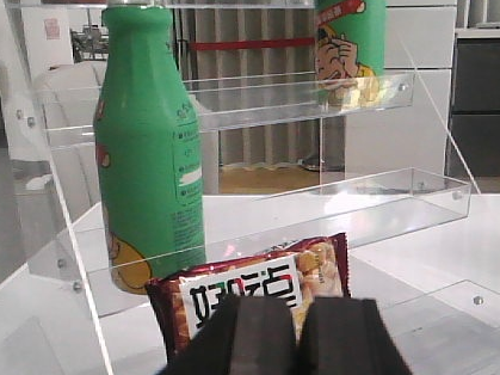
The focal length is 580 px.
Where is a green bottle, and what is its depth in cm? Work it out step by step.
Pixel: (147, 123)
Endpoints: (95, 130), (197, 120)
Apparent span = √((197 - 95)² + (130 - 120)²) = 102 px
Real span ≈ 6.2 cm
Distance = focal length · real span / apparent span = 580 · 6.2 / 102 = 35.3 cm
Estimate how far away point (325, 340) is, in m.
0.099
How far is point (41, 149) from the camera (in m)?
0.390
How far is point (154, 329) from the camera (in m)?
0.546
